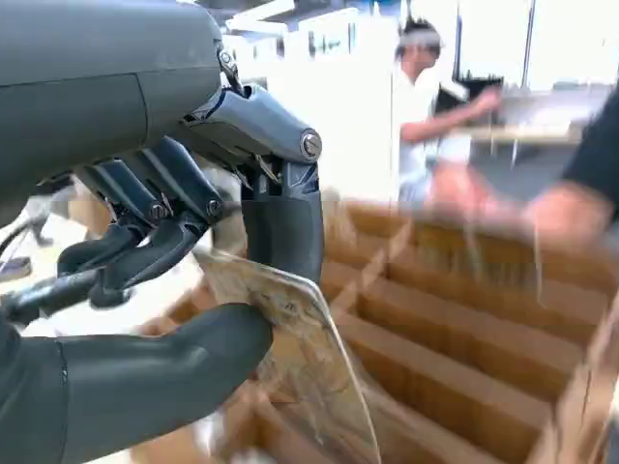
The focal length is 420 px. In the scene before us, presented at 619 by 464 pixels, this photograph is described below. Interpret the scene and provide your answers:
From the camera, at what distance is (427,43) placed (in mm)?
2016

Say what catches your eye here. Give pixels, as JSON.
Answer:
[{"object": "card", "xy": [292, 333]}]

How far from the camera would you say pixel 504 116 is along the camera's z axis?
2955 millimetres

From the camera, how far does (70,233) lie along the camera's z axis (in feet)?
1.198

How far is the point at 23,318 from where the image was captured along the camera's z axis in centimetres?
40.4

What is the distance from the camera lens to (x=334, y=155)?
1.633 feet

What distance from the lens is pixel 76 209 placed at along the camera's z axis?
2.429 feet

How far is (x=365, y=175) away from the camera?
0.535m

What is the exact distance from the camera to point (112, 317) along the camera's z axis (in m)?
0.365
